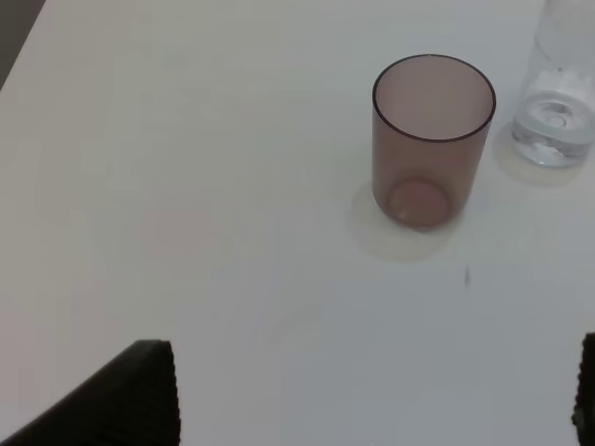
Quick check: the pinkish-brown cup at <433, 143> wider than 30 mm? Yep.
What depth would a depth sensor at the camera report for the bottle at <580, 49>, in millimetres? 391 mm.
